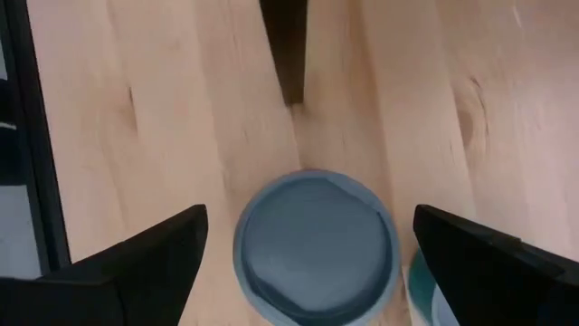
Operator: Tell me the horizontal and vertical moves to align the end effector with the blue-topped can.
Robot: Right: 0.1 centimetres, down: 1.9 centimetres
